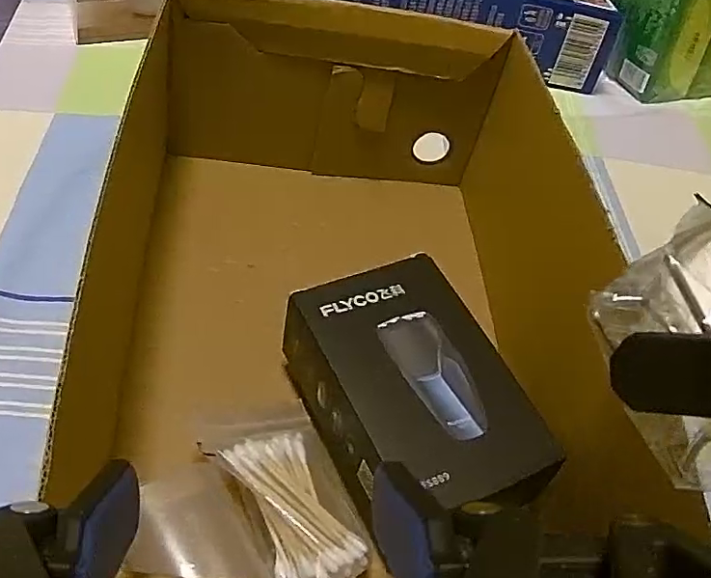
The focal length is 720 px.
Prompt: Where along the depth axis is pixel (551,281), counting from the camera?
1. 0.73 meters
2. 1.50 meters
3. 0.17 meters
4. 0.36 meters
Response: 4.

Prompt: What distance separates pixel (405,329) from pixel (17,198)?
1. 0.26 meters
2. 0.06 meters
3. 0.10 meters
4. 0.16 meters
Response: 1.

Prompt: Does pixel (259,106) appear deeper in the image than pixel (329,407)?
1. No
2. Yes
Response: 2.

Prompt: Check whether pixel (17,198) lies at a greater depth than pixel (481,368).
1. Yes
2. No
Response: 1.

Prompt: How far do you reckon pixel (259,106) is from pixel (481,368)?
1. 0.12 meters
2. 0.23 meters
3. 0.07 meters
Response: 2.

